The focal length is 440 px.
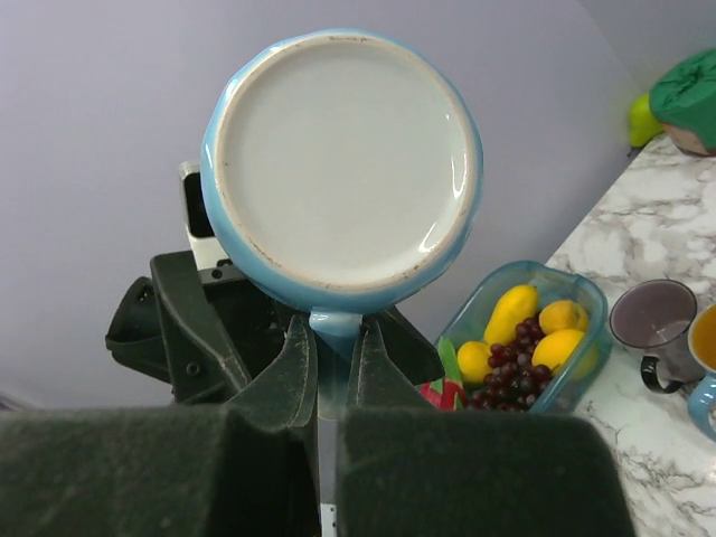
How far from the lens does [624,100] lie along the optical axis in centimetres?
77.3

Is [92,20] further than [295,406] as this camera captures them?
Yes

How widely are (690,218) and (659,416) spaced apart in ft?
0.966

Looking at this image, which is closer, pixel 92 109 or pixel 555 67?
pixel 92 109

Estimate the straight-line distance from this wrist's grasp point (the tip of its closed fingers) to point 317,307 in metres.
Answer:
0.033

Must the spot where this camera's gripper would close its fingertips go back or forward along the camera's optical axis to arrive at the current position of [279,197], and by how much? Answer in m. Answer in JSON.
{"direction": "back", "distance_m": 0.032}

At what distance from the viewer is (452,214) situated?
11.9cm

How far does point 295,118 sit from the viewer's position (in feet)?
0.390

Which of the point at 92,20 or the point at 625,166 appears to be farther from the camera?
the point at 625,166

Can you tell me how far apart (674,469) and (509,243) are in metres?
0.434

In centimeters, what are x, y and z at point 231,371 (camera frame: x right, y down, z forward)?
(-5.0, 3.9, 16.9)

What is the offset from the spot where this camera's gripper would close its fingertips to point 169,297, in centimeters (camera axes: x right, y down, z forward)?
(-8.5, -0.7, 5.9)

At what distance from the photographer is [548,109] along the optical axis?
0.742 m

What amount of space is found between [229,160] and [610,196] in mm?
803

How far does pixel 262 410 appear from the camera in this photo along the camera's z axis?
0.076m

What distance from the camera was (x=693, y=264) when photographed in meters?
0.569

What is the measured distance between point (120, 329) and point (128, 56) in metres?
0.452

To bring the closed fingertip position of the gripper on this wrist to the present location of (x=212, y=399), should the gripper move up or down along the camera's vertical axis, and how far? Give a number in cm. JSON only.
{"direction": "down", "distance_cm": 4.1}

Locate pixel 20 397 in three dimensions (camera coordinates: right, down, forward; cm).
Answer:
(-51.5, 19.2, 65.7)

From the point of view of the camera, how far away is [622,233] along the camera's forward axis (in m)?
0.690

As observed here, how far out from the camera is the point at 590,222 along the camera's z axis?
2.494 feet

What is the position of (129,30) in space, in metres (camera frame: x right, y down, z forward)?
(-0.300, -0.311, 0.562)

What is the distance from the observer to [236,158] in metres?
0.116

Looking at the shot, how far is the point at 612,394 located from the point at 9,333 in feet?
2.732

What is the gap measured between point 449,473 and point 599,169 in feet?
2.974

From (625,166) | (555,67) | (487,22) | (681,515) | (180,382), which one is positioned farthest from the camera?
(625,166)

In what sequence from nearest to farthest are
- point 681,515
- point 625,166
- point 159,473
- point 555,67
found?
point 159,473, point 681,515, point 555,67, point 625,166
